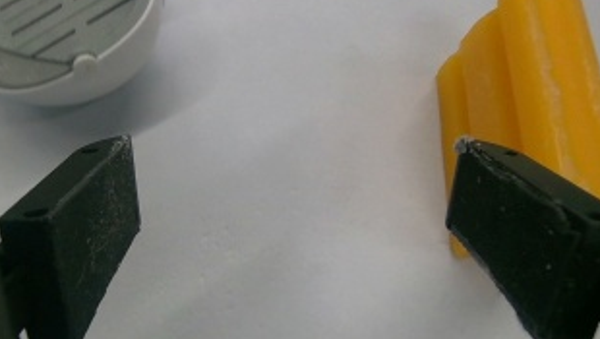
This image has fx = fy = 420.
The z-distance from the camera to the point at 504,57 is 18.3 centimeters.
Seen from the camera, the point at 97,217 lies at a depth of 8.3 centimeters.
Compared with the point at 583,225, the point at 196,334 is farther from the lens by 9.2 centimeters.
A straight line from the point at 273,59 to the point at 504,57 would be 11.1 centimeters long.
Depth comparison of the point at 438,12 and the point at 273,59: the farther is the point at 438,12.
In camera coordinates, the point at 391,41 has a depth of 24.8 centimeters.
